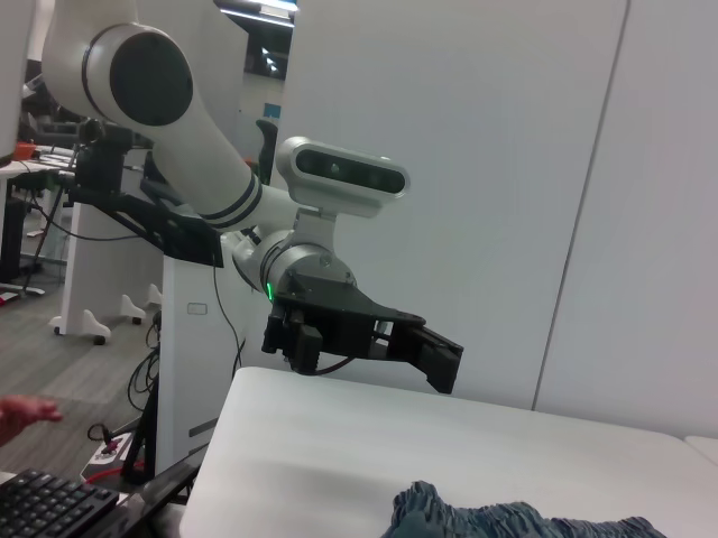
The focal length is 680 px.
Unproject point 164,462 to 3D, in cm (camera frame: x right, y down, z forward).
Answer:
(-52.0, 49.5, 176.2)

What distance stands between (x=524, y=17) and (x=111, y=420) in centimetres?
198.3

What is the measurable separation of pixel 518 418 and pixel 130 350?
8.114ft

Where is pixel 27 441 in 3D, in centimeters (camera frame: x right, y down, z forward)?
(-101.5, 51.2, 205.4)

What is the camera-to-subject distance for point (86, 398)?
242.3 cm

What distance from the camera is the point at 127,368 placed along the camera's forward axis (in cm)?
277.9

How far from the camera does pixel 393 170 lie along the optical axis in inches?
20.84

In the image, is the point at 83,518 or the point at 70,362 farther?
the point at 70,362

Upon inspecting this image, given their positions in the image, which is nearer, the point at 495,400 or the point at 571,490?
the point at 571,490

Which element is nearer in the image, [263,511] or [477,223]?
[263,511]

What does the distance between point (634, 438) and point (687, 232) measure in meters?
0.27

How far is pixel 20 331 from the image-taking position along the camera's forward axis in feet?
9.82

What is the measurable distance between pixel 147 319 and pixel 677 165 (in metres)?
2.99

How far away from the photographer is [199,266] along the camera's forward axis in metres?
1.64

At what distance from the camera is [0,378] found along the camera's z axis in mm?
2465

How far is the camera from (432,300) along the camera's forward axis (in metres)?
0.87

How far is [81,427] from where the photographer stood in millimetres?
2202

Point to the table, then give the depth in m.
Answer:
(337, 437), 0.689 m
